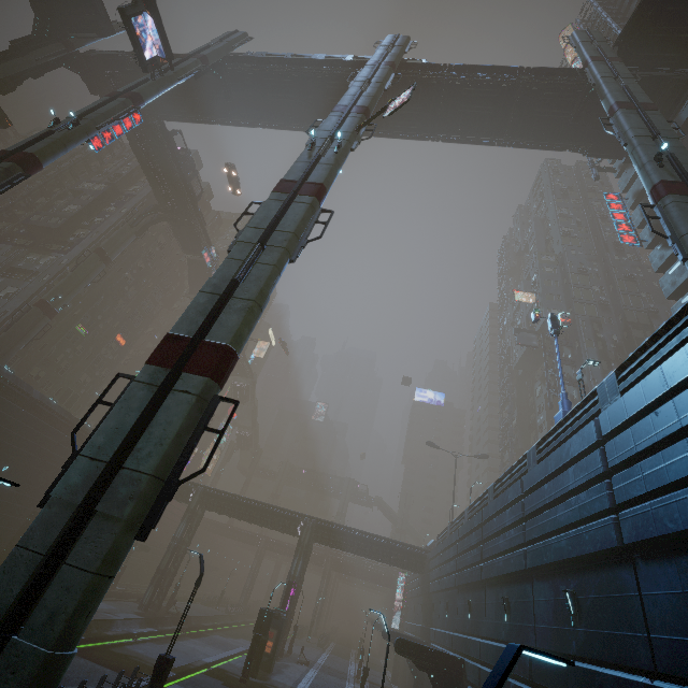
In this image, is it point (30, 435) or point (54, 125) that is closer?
point (54, 125)

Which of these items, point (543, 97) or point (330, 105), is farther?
point (330, 105)

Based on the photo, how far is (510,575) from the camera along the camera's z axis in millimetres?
14648

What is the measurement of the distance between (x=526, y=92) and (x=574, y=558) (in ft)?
108

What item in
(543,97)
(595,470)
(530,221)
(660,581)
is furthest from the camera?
(530,221)

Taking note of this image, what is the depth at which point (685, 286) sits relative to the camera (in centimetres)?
2397

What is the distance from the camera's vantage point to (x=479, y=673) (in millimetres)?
15828

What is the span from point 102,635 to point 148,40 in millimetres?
40717

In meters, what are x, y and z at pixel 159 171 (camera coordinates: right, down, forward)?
(-22.59, -21.14, 42.16)

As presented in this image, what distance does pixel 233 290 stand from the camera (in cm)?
1088

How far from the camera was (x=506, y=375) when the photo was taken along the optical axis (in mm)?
59000

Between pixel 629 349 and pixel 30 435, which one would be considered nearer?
pixel 30 435

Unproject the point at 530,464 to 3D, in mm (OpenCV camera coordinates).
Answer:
(8451, 5479, 15586)

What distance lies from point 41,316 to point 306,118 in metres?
34.3

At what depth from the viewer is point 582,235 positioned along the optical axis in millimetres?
57062

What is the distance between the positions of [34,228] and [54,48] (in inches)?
959

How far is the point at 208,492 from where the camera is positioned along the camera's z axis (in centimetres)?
3991

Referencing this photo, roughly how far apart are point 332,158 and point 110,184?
52518 millimetres

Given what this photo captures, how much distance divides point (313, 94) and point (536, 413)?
49.4 m

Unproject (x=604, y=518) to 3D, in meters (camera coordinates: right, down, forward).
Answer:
(7.02, 4.71, 9.27)

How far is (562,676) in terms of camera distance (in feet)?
31.8

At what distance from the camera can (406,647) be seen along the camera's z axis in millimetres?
18516

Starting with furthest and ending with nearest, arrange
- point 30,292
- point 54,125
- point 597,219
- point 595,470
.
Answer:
point 597,219 > point 30,292 > point 54,125 > point 595,470
